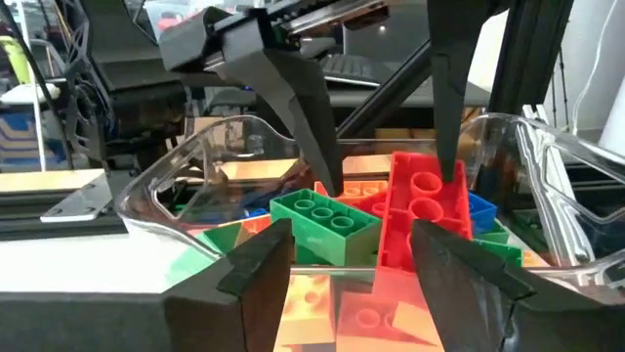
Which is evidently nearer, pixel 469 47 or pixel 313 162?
pixel 469 47

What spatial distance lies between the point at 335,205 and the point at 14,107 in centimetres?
168.8

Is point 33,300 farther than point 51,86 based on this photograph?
No

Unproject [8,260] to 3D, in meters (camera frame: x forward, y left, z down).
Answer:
(0.270, 0.264, 0.070)

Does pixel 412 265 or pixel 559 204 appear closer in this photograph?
pixel 412 265

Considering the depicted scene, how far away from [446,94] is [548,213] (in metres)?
0.195

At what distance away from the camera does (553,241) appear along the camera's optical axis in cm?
24.4

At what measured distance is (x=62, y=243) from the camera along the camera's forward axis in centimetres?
29.0

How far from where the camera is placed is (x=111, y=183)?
0.284m

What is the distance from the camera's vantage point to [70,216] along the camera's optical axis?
292 millimetres

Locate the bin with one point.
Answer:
(195,176)

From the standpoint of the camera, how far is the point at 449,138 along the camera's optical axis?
0.414 ft

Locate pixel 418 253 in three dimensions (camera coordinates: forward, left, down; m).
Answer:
(0.096, -0.031, 0.023)

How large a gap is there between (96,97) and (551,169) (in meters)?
0.363

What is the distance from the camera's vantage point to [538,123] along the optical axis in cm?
26.0

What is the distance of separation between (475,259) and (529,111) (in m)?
0.274

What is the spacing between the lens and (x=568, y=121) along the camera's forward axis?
260.0 centimetres

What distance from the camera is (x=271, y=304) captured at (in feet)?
0.262
